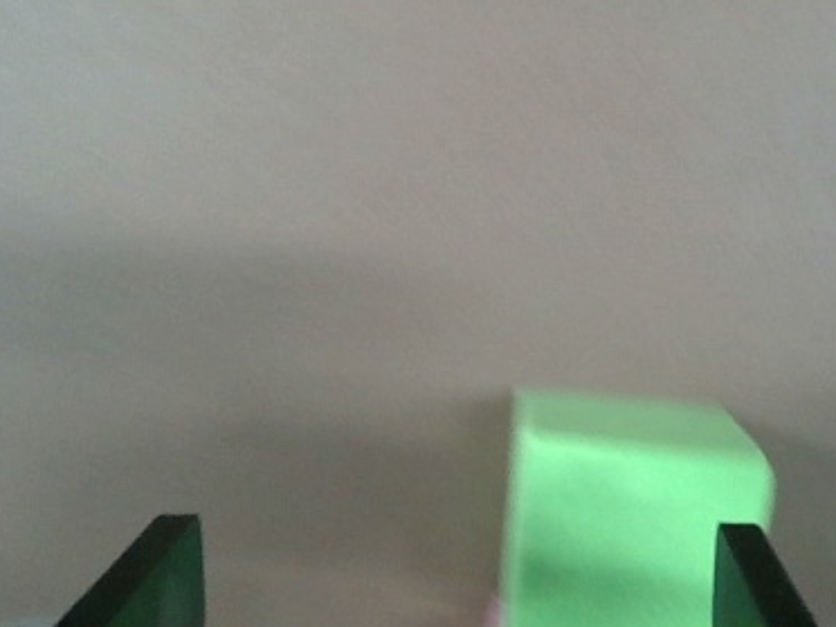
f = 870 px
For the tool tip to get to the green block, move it 3.5 cm right, 0.3 cm up and 3.3 cm forward.
